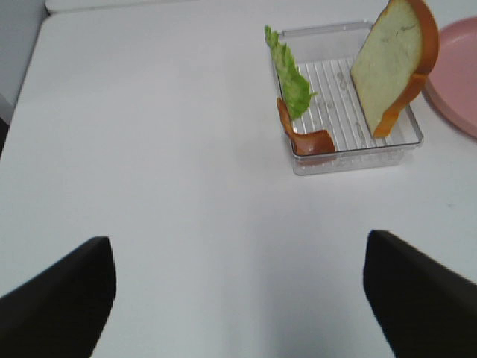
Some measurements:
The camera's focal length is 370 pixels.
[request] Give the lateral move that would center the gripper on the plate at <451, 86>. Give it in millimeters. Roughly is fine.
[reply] 269 mm right
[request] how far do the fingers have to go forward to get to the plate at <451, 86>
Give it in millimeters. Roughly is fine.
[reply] 356 mm
